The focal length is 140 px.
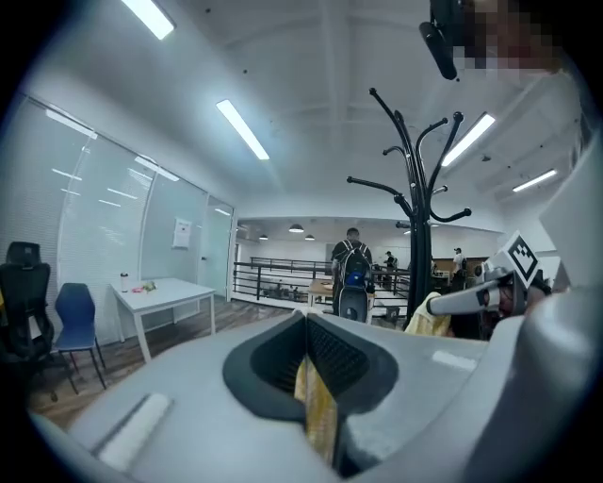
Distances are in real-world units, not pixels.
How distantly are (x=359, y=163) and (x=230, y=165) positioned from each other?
287.2 centimetres

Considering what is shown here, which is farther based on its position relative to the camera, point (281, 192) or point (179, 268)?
point (281, 192)

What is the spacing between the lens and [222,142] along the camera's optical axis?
2.120 metres

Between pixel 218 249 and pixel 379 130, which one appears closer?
pixel 379 130

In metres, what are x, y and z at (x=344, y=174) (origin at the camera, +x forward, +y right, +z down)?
(2.869, 0.918, -1.527)

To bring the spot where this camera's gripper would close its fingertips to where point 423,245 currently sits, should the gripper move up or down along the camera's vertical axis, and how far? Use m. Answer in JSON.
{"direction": "up", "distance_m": 0.047}

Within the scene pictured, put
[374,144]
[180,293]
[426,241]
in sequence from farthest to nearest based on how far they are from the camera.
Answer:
[374,144]
[180,293]
[426,241]

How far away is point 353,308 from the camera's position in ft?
4.495

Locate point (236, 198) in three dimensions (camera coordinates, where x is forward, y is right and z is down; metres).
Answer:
(3.185, -1.630, -1.092)

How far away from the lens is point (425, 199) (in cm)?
28.2

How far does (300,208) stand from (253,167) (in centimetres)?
145.2

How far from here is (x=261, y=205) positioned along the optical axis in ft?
10.597

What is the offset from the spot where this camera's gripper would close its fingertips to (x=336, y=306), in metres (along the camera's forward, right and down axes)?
(1.327, 0.362, 0.630)

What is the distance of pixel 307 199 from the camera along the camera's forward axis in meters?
3.047

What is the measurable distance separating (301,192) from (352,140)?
156.8cm

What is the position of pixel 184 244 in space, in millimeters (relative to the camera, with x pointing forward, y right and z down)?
(1935, -1957, 27)

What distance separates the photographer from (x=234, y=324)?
198.4 cm

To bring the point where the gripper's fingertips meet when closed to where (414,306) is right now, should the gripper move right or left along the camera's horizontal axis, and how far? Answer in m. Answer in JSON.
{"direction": "right", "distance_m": 0.273}

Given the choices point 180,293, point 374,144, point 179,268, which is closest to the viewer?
point 180,293

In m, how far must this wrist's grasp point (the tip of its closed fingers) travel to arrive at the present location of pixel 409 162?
0.444

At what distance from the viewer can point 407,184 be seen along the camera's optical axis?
2.583 meters

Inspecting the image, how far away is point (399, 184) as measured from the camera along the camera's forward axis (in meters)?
2.623

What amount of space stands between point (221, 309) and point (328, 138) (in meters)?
4.044

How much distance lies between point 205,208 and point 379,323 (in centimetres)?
391.0

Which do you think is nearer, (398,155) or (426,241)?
(426,241)

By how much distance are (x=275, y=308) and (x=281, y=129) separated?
3.694 meters

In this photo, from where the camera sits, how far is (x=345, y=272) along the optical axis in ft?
4.753
